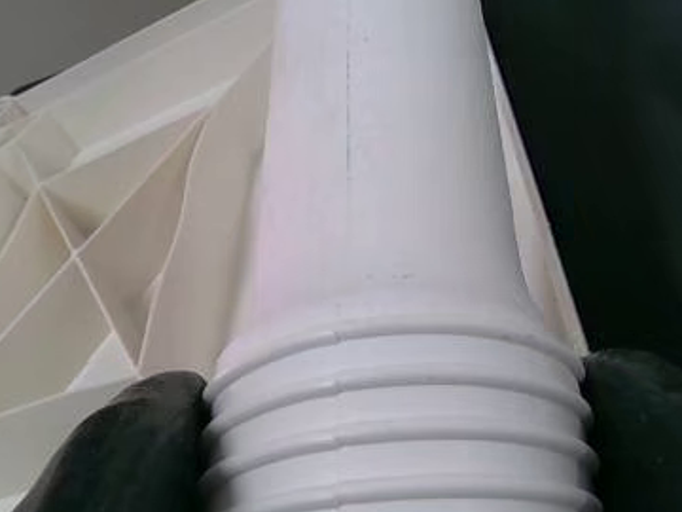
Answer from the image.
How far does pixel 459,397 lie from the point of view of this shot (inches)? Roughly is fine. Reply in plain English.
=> Looks like 3in.
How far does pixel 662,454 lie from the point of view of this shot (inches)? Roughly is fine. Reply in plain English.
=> Looks like 3in.
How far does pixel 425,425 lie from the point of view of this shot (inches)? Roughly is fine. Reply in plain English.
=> Looks like 3in.
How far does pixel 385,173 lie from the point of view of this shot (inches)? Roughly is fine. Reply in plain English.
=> Looks like 4in.
